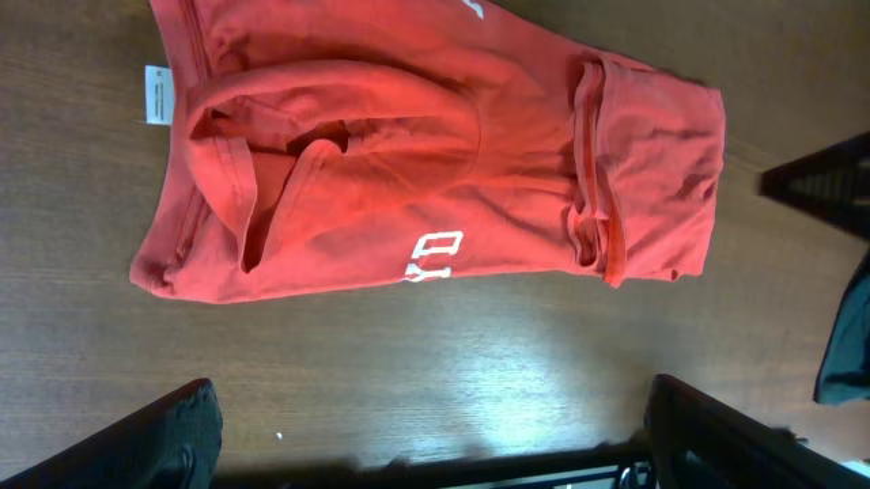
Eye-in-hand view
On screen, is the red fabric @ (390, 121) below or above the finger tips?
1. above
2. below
1. above
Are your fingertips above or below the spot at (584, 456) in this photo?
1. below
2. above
2. above
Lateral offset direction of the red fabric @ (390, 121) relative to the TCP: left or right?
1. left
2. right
1. left
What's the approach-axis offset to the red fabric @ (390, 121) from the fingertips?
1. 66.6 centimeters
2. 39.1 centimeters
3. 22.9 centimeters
3. 22.9 centimeters
